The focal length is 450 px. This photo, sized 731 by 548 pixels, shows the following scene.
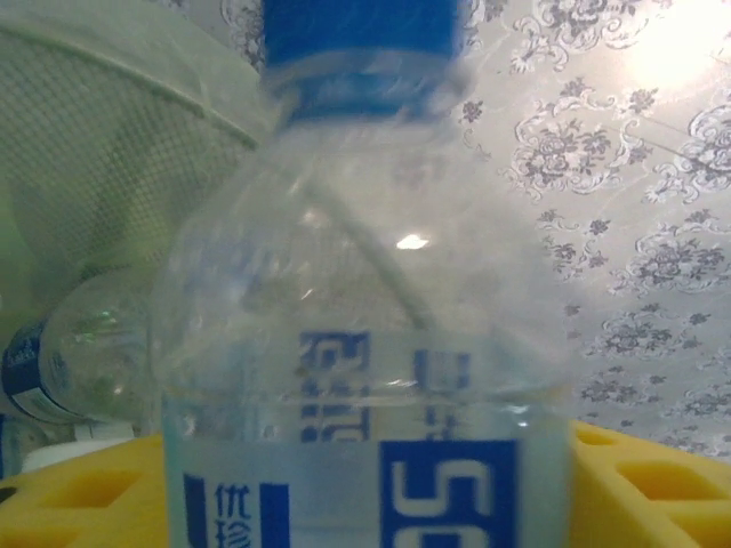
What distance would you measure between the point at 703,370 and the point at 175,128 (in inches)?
16.52

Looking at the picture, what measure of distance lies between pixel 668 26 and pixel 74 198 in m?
0.265

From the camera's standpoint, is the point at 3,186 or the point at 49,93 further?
the point at 3,186

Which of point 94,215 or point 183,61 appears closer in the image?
point 183,61

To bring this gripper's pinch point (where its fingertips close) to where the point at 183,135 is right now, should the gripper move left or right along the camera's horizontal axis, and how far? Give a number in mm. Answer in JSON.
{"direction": "left", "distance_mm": 62}

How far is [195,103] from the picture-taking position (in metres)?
0.136

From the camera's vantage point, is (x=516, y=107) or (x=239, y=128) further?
(x=516, y=107)

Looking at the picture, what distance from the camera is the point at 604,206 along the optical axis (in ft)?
0.918

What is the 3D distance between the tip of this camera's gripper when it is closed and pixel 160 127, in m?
0.118

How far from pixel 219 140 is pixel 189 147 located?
1.2cm

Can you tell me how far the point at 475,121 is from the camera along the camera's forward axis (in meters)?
0.263

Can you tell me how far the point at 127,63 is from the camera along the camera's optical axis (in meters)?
0.127

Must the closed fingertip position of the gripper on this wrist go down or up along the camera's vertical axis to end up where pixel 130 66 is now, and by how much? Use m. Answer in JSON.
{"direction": "up", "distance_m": 0.095}

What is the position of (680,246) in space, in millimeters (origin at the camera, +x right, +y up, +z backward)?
(199, 18, -285)

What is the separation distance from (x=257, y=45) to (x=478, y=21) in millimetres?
129

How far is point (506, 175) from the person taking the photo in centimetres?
28.3

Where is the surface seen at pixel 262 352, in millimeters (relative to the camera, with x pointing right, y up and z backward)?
(-16, -11, -65)

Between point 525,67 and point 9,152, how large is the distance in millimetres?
229

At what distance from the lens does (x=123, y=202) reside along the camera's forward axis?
169 millimetres

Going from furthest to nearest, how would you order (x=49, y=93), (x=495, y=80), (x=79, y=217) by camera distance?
1. (x=495, y=80)
2. (x=79, y=217)
3. (x=49, y=93)

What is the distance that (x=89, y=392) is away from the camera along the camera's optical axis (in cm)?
19.0

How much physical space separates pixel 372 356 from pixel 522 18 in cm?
21.9

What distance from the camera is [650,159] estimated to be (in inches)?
9.85

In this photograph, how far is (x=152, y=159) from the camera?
0.153 metres

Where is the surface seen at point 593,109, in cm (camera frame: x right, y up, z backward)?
(12.0, 8.9, -24.0)

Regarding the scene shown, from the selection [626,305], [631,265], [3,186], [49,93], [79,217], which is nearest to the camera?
[49,93]

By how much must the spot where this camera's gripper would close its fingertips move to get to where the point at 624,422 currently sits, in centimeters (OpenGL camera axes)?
(25.4, -11.5, -35.5)
